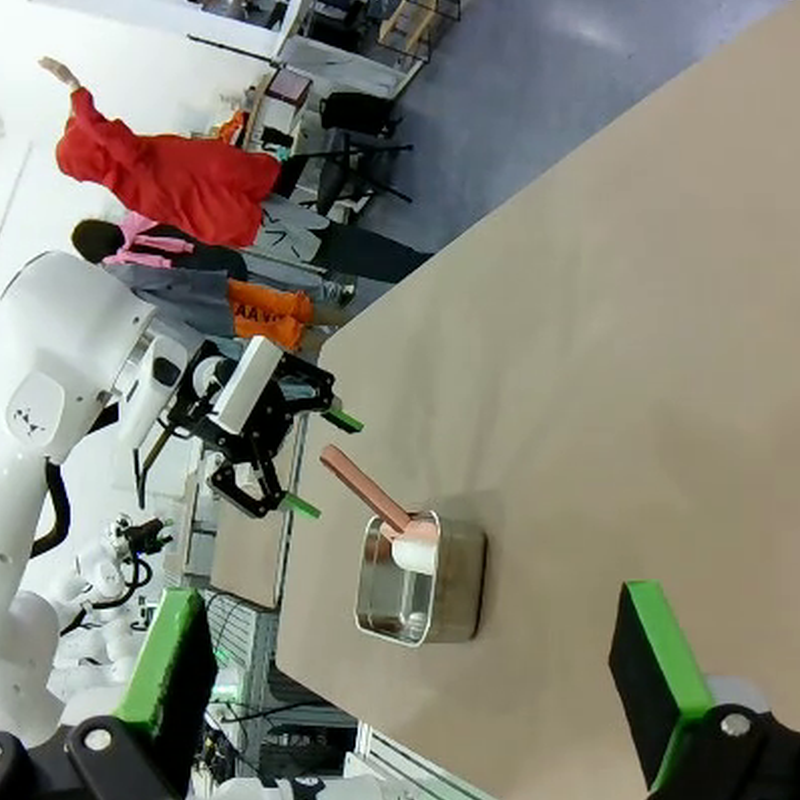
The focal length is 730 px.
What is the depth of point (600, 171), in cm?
62.0
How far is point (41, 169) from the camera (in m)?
4.533
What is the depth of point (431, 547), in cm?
65.9
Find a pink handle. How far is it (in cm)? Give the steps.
Location: (338, 463)
Edge pixels: (324, 450), (407, 526)
Apparent size = sqrt((407 - 324)**2 + (526 - 450)**2) = 113 px
Physical size ~ 10.6 cm
Distance = focal length * physical size / apparent size = 730 * 10.6 / 113 = 68.5 cm
